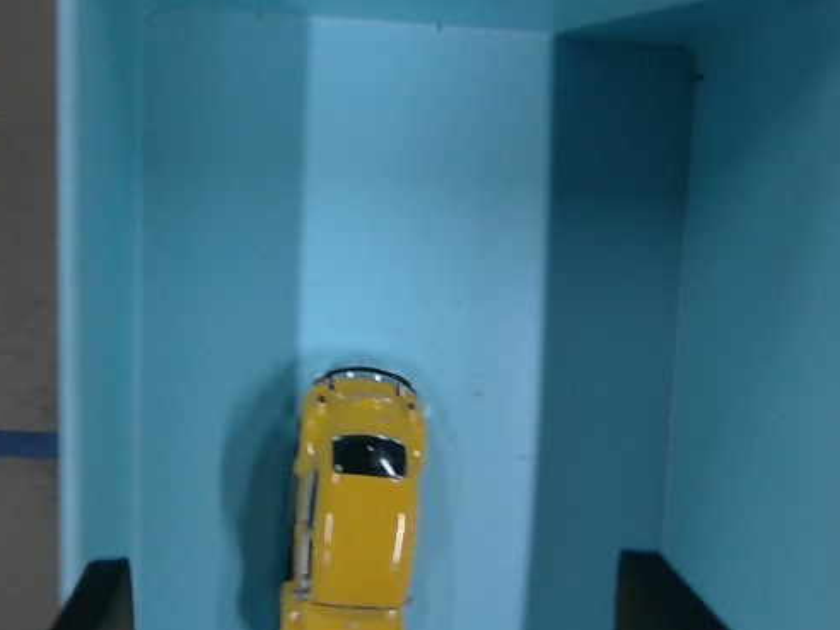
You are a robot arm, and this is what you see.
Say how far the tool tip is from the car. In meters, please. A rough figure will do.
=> 0.12
